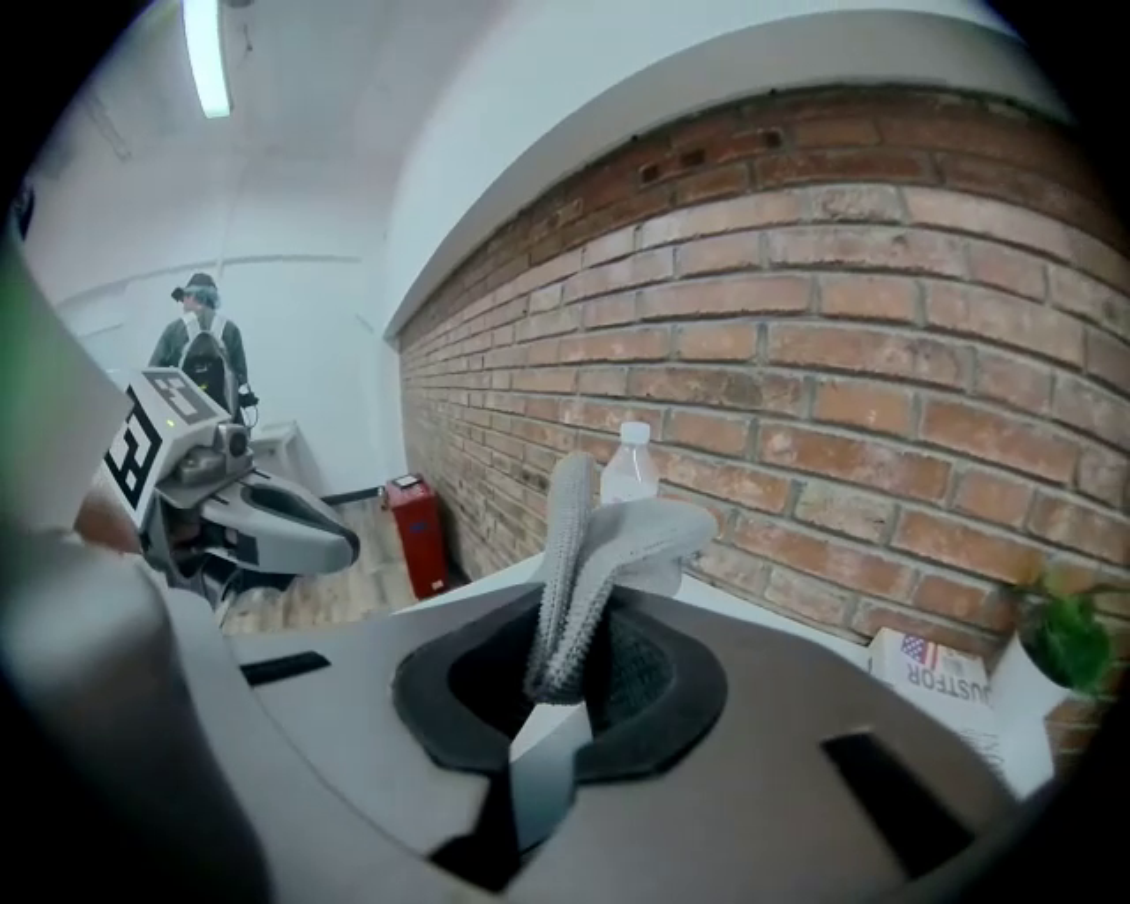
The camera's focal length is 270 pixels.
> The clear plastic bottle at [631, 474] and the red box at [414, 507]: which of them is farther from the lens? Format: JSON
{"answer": "red box"}
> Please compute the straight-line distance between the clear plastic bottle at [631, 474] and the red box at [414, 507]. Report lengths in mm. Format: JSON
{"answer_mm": 1107}
